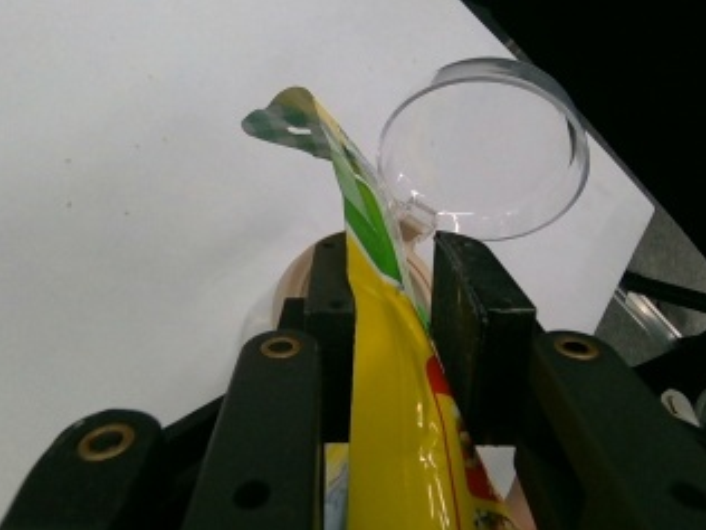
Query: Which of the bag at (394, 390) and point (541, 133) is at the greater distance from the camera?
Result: Point (541, 133).
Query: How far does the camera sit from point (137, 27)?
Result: 30.9 cm.
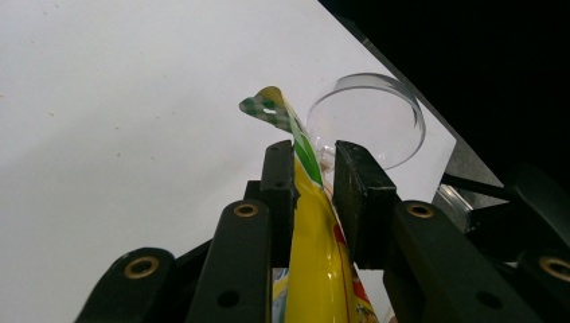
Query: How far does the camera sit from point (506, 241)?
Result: 45.4 cm.
